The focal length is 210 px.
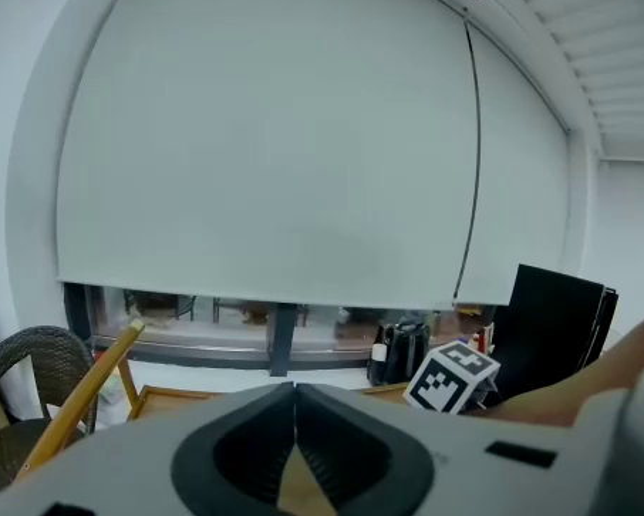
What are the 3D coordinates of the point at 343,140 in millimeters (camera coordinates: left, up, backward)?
(-82, 420, -728)

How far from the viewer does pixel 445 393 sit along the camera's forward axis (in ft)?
0.619

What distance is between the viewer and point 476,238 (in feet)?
3.366

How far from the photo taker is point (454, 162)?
0.908 meters

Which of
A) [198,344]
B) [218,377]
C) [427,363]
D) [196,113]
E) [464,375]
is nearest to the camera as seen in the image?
[464,375]

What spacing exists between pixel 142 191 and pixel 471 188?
1.376 m

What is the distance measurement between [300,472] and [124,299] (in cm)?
136.3

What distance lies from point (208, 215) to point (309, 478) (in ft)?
2.323

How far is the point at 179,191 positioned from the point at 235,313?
0.766 meters

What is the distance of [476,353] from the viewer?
0.735 ft

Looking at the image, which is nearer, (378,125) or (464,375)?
(464,375)

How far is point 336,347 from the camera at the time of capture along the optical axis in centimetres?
110.1

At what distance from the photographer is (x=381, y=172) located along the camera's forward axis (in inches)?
31.21

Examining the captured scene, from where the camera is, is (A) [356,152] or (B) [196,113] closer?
(B) [196,113]

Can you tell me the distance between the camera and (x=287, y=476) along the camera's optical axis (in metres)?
0.232

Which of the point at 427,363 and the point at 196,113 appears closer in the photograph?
the point at 427,363

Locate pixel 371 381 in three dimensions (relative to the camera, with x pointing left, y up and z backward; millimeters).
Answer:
(-240, -558, -887)

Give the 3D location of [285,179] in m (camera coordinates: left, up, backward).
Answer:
(0.117, 0.259, -0.684)

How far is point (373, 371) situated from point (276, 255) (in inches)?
26.36

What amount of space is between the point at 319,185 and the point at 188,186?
1.404 ft

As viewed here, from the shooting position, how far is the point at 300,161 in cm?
69.2

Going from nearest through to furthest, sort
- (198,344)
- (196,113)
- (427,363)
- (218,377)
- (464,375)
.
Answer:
(464,375) < (427,363) < (196,113) < (218,377) < (198,344)

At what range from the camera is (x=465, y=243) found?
997 mm
